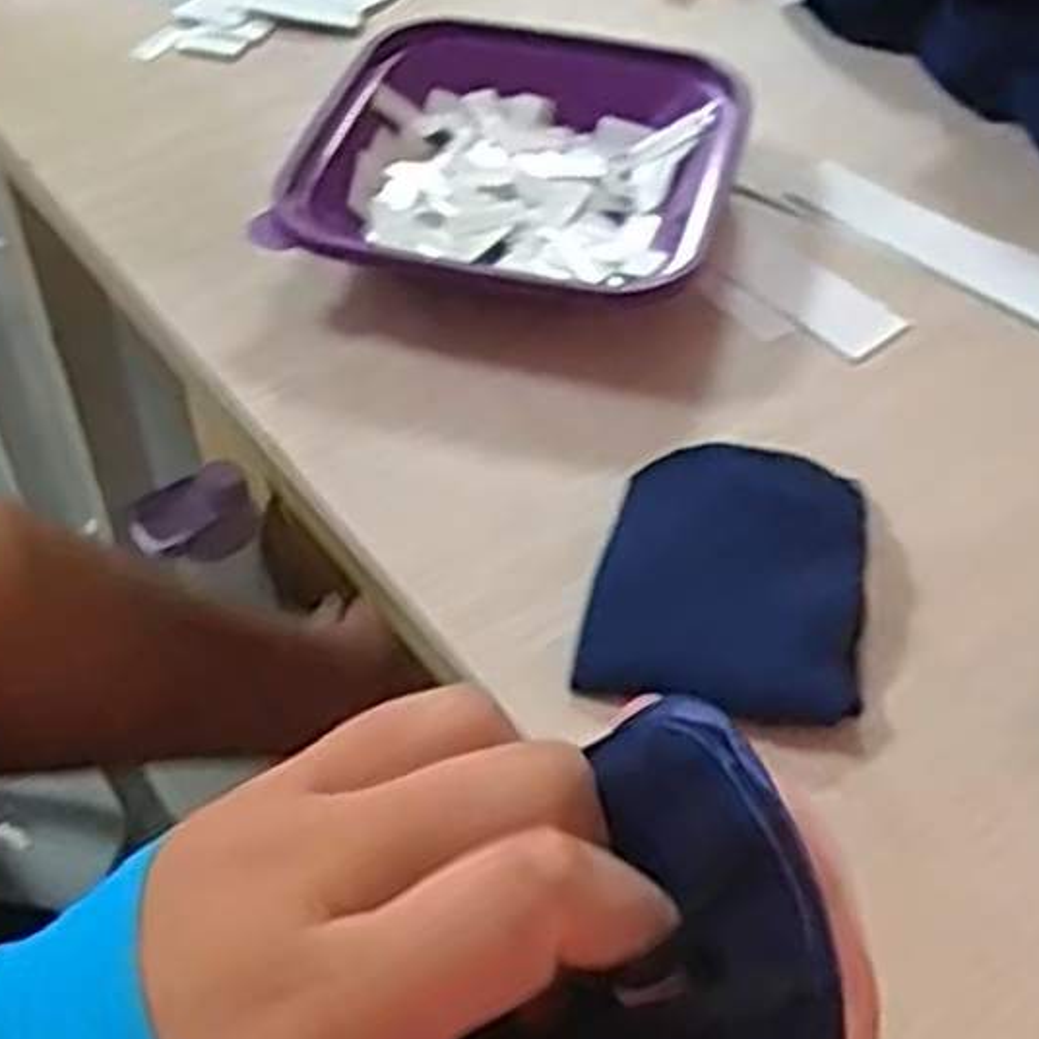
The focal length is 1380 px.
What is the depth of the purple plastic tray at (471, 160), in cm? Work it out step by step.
Edges: (306, 128), (729, 186)
True span ~ 19.1 cm
Span in pixels = sqrt((729 - 306)**2 + (186 - 128)**2) = 427 px
Depth = focal length * true span / span in pixels = 1380 * 19.1 / 427 = 61.7 cm
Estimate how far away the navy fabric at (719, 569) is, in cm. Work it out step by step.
Edges: (584, 608), (867, 608)
True span ~ 9.4 cm
Span in pixels = 867 - 584 = 283 px
Depth = focal length * true span / span in pixels = 1380 * 9.4 / 283 = 45.8 cm
